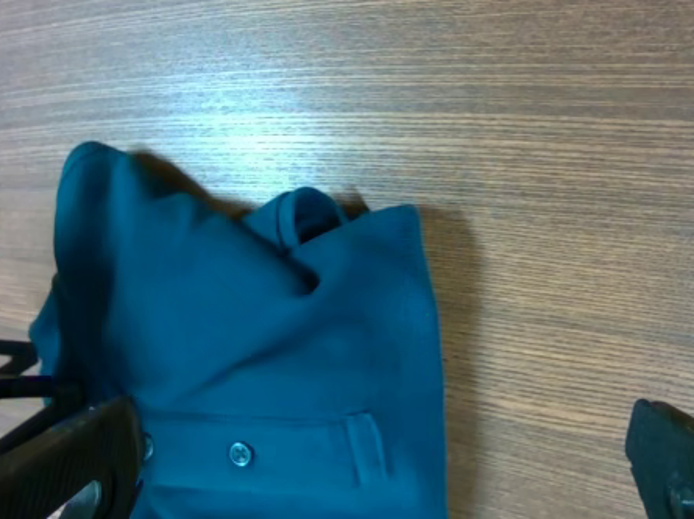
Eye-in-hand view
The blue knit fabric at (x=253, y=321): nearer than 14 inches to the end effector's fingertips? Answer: Yes.
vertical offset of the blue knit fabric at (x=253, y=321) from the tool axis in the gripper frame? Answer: Down: 2.4 inches.
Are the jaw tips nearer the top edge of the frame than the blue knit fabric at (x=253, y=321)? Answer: No.
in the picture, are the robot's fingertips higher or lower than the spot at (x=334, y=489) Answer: Higher.
